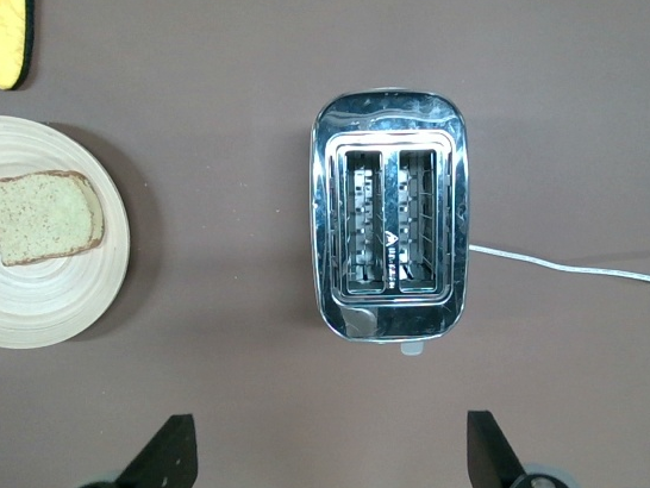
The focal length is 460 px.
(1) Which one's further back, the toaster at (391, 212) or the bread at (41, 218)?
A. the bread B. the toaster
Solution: A
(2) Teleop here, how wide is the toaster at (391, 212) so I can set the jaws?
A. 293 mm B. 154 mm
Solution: B
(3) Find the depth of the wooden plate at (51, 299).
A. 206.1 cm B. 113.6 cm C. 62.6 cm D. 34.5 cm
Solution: C
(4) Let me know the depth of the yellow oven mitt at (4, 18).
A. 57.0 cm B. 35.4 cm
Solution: A
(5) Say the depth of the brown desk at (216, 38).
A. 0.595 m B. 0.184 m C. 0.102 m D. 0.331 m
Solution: A
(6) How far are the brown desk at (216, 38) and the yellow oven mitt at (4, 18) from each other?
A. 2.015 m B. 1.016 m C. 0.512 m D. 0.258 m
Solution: D
